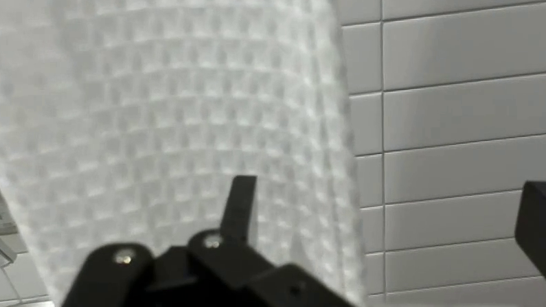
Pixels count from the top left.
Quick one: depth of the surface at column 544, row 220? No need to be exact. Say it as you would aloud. fourteen centimetres
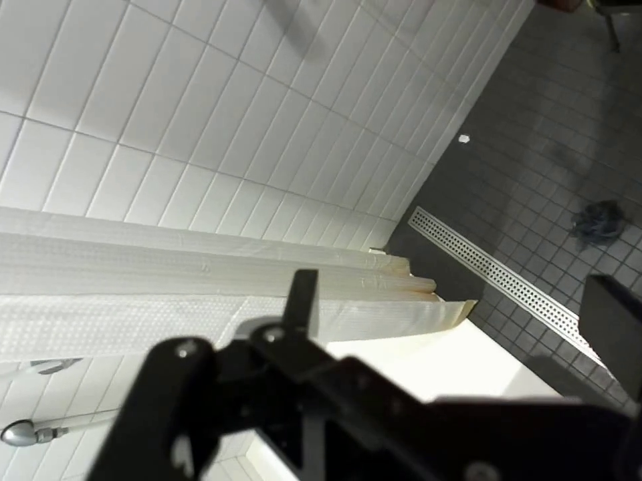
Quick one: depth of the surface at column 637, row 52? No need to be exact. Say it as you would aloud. one hundred thirty-six centimetres
